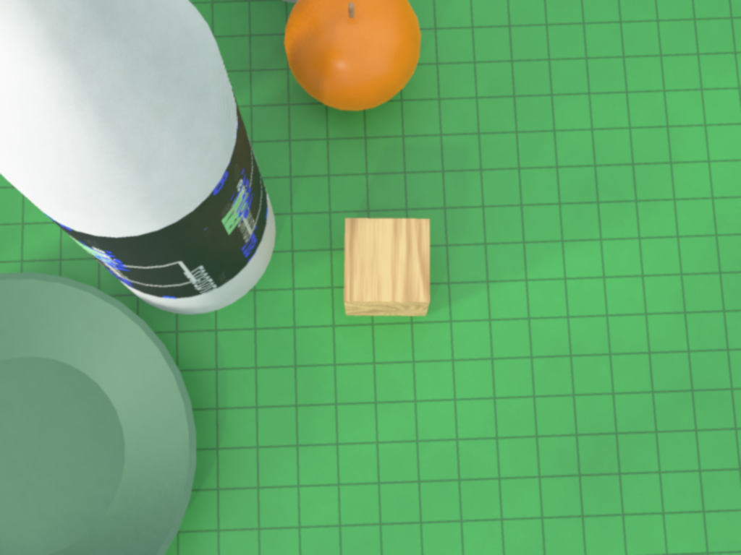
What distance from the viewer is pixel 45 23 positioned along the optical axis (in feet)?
0.86

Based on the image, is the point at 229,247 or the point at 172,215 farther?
the point at 229,247

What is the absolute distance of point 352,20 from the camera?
0.48 m

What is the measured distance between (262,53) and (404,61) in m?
0.08

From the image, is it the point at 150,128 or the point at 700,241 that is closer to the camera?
the point at 150,128

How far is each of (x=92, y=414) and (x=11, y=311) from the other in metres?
0.06

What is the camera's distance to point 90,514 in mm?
491

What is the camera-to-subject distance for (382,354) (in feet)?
1.67

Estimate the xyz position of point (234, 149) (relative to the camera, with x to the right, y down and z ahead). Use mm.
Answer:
(-45, -42, 372)

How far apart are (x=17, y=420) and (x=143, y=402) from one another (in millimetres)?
57

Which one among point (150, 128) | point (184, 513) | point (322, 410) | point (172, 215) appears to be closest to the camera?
point (150, 128)

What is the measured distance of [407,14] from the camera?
492 millimetres

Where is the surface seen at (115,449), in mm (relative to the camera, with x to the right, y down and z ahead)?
(-111, 75, 497)

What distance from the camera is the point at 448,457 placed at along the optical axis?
1.640 ft

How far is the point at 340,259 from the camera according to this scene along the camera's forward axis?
1.698 feet

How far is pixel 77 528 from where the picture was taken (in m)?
0.49

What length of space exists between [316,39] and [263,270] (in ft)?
0.34
